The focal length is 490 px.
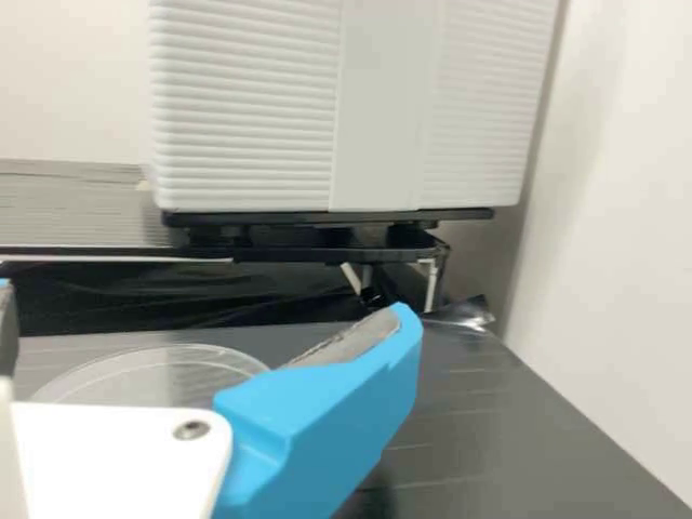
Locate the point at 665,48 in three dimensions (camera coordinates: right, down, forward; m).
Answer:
(0.184, -0.121, 0.280)

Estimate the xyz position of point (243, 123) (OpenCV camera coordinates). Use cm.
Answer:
(-6.5, -8.6, 31.0)

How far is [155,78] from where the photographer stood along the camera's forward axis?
291 millimetres

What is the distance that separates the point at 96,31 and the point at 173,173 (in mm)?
651

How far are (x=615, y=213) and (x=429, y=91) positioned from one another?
14.5cm

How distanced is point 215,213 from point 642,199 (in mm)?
271

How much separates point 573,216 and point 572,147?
0.05 meters

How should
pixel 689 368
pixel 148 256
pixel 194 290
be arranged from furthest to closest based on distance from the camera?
pixel 194 290 → pixel 148 256 → pixel 689 368

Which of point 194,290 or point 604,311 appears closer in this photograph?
point 604,311

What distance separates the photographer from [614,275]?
316 millimetres

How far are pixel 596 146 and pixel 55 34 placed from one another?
0.83 m

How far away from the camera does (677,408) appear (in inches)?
10.85

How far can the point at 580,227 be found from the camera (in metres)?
0.34

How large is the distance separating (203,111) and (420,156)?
0.15m

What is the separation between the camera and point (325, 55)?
1.013 feet

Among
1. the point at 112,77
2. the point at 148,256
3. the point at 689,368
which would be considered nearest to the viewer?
the point at 689,368

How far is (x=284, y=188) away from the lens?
1.079 ft

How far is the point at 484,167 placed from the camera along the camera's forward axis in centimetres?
36.3

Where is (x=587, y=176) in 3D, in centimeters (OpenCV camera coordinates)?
(16.6, -5.6, 33.6)

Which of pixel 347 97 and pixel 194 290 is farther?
pixel 194 290

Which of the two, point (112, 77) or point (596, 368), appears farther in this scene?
point (112, 77)

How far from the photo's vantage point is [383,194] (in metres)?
0.35

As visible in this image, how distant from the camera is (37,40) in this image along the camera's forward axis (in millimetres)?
782
